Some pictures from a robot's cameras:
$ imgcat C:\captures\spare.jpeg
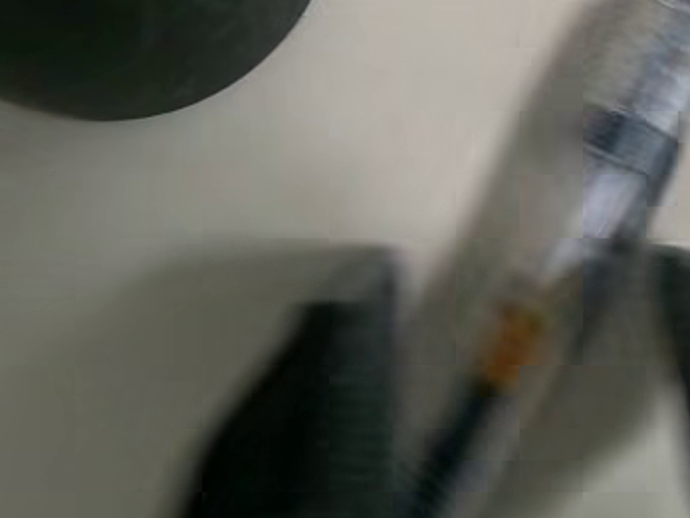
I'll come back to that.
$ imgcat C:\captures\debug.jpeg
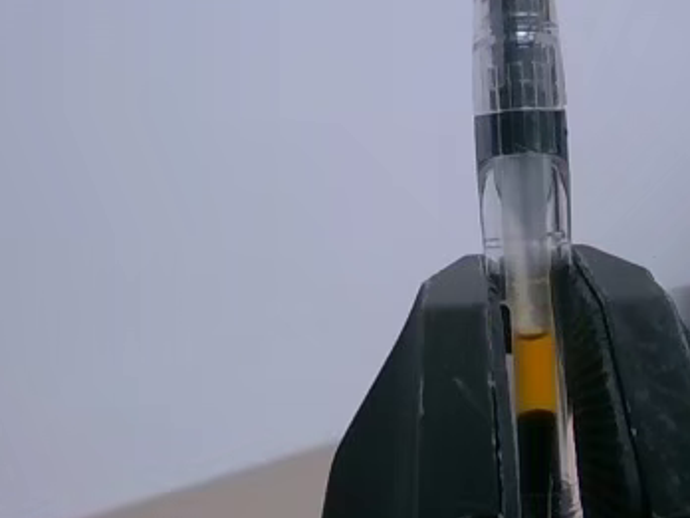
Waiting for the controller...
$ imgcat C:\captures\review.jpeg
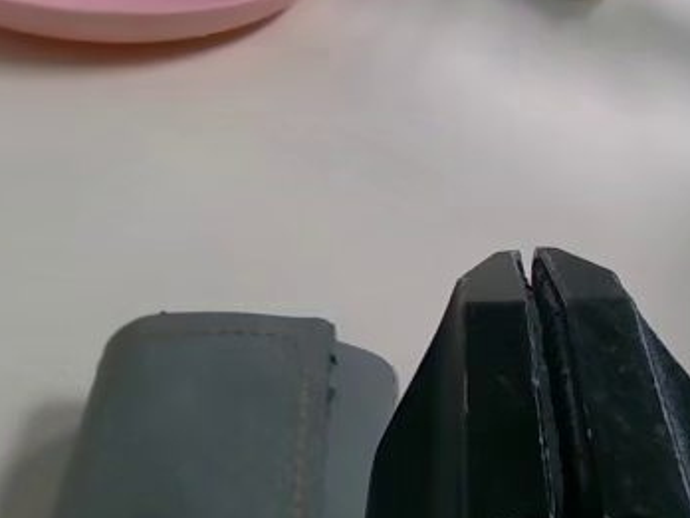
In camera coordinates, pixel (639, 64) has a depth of 34.2 centimeters.
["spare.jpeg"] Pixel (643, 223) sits 9.8 centimeters from the camera.
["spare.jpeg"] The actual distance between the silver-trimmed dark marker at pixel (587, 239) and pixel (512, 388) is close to 2.2 centimeters.
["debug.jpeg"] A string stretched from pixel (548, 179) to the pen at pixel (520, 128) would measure 0.7 centimeters.
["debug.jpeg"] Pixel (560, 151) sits 9.8 centimeters from the camera.
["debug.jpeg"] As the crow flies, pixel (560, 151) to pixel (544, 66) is 1.1 centimeters.
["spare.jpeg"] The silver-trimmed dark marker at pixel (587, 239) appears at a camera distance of 9.7 centimeters.
